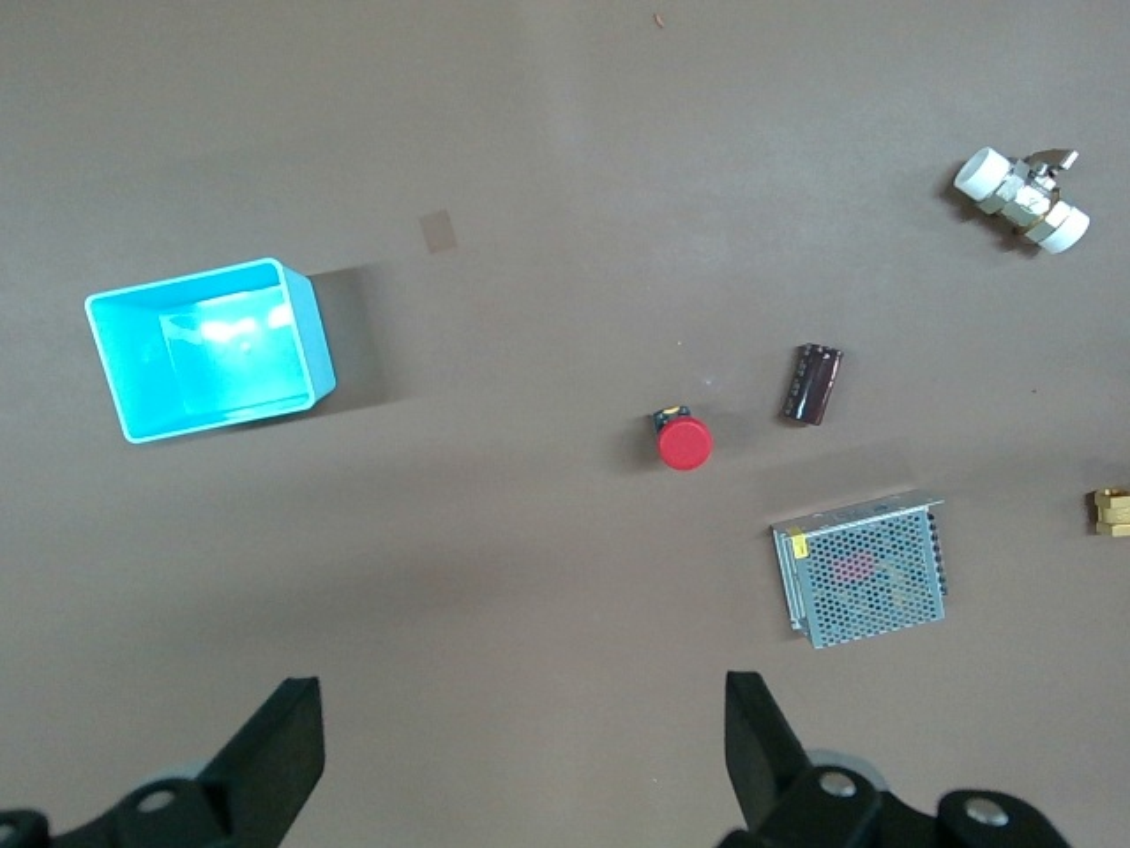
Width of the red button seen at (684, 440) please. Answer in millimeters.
39 mm.

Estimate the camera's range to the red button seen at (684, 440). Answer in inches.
19.2 in.

